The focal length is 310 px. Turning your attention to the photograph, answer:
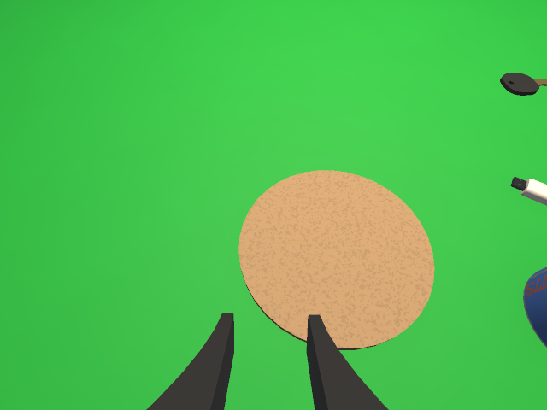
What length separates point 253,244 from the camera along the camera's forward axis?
0.164 m

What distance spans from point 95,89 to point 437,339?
11.26 inches

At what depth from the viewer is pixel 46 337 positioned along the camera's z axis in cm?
14.2

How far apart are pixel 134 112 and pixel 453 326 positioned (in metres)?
0.243

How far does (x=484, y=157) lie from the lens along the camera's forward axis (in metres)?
0.205

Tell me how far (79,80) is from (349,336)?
27.5 centimetres

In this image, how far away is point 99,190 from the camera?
18.8 centimetres

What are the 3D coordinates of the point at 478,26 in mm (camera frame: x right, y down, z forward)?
(202, -176, 301)

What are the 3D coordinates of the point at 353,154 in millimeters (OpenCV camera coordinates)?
(54, -34, 206)

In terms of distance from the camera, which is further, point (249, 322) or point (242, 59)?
point (242, 59)

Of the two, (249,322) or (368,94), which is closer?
(249,322)

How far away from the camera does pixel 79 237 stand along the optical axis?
0.559 feet

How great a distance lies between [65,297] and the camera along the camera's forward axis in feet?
0.498

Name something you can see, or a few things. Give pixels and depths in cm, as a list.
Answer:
- plug (531, 189): 18.2 cm
- coaster (337, 258): 16.0 cm
- key (521, 84): 24.4 cm

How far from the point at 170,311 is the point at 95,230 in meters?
0.068

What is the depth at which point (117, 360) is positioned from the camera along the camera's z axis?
0.137 metres

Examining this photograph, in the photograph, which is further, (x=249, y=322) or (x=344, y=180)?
(x=344, y=180)

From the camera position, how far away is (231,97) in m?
0.238
